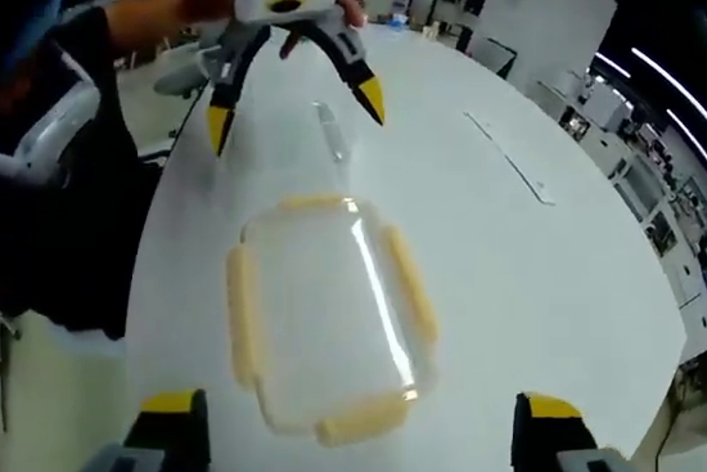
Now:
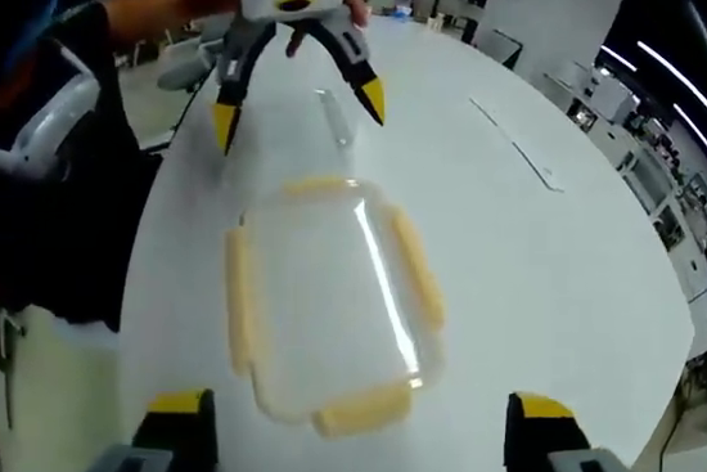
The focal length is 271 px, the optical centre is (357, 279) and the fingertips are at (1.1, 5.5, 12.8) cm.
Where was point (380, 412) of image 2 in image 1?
[376, 422]
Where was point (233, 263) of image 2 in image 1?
[235, 279]
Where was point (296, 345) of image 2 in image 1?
[297, 358]
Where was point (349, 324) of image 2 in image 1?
[346, 339]
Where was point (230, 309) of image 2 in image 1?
[233, 324]
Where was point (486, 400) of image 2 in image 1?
[480, 407]
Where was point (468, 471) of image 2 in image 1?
out of view
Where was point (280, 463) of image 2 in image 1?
[282, 471]
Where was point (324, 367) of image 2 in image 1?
[323, 379]
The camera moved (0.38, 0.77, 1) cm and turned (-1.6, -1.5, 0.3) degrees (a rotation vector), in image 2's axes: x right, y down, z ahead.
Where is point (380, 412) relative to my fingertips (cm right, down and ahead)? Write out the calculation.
In image 1: (376, 422)
Lens distortion: too large to triangulate
Depth: about 17.5 cm
Right of the camera: about 1.6 cm
Down from the camera: about 9.4 cm
Offset = (right, down, depth) - fingertips = (1.6, 9.4, 17.5) - (1.1, 5.5, 12.8) = (0.5, 3.9, 4.7) cm
Between the fingers? no
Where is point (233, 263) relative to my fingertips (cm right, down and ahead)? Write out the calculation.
In image 1: (235, 279)
Lens distortion: small
Corrected for the turn = (235, 279) rotated by (1.6, 1.5, -0.3) degrees = (243, 272)
Disparity in x = 243 - 233 = 10 px
Pixels from centre = 243 - 357 = -114 px
Depth = (focal length * move right - pixels from centre * move ahead) / disparity = (271 * 0.38 - (-114) * 1) / 10 = (102.98 - (-114)) / 10 = 216.98 / 10 = 21.7 cm
Right of the camera: about -10.7 cm
Down from the camera: about -1.4 cm
Offset = (right, down, depth) - fingertips = (-10.7, -1.4, 21.7) - (1.1, 5.5, 12.8) = (-11.8, -6.9, 8.9) cm
Between the fingers? no
